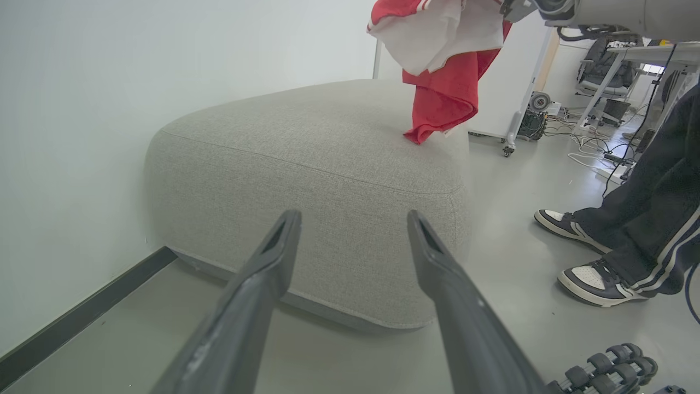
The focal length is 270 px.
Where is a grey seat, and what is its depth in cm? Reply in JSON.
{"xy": [305, 142], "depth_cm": 38.2}
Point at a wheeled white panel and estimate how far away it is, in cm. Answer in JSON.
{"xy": [520, 109], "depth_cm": 149.8}
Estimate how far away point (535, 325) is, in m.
0.561
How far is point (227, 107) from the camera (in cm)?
48.0
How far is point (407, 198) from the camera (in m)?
0.332
